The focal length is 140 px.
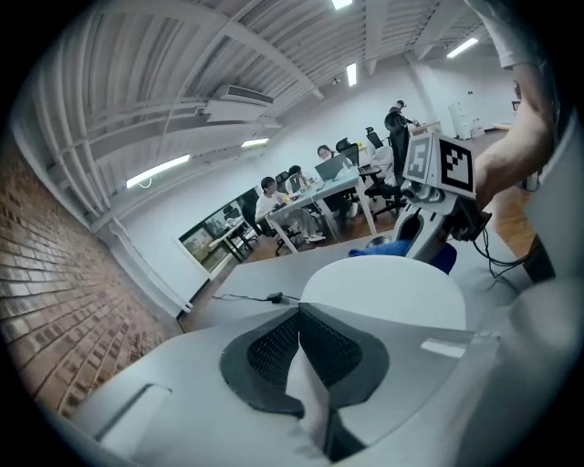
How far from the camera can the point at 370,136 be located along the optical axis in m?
3.019

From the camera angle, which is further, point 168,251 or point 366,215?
point 168,251

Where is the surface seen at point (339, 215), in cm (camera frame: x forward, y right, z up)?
(237.3, 77.1, 35.2)

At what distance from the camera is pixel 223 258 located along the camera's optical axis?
3.665 metres

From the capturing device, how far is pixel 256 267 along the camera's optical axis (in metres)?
0.722

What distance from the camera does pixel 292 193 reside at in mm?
1658

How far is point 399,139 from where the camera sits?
0.932 metres

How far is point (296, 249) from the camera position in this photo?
2.042 m

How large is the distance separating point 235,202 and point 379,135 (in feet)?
15.163

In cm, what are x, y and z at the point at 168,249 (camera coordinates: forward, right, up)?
(243.8, -287.1, -31.4)

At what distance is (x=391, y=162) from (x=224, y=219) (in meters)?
4.139

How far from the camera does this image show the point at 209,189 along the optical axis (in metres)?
3.475

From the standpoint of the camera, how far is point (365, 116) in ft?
9.132

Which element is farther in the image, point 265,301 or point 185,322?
point 185,322

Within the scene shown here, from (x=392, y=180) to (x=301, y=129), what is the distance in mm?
3497

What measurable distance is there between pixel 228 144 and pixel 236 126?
3.074 ft

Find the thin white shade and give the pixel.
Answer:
(389, 288)
